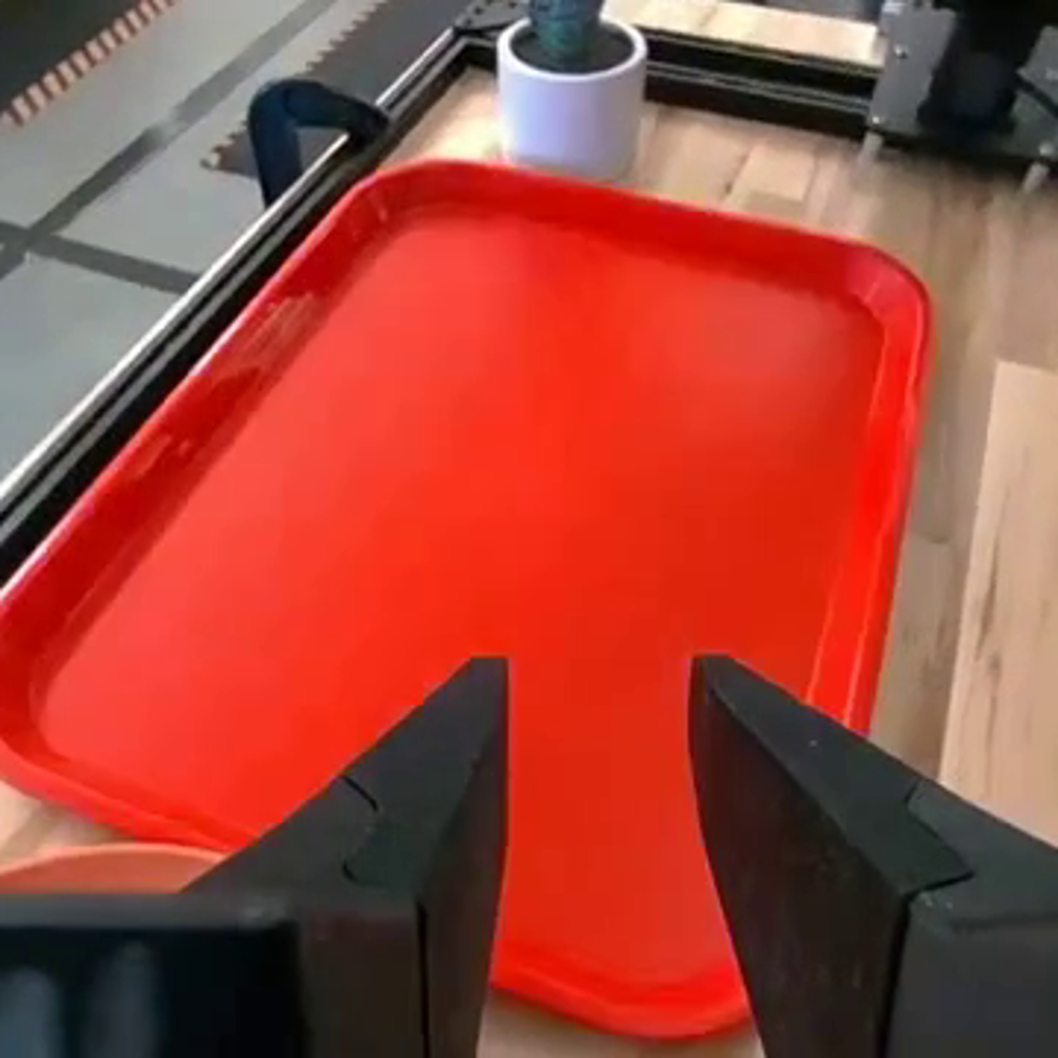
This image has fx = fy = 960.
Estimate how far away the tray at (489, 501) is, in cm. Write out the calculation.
Real size: about 35.9 cm
Edge pixels: (165, 403), (874, 696)
Size in pixels = sqrt((874 - 165)^2 + (696 - 403)^2) = 767 px
Depth = focal length * real size / size in pixels = 960 * 35.9 / 767 = 44.9 cm
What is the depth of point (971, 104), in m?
0.62
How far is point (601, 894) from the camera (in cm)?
34.3
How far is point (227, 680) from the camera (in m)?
0.40
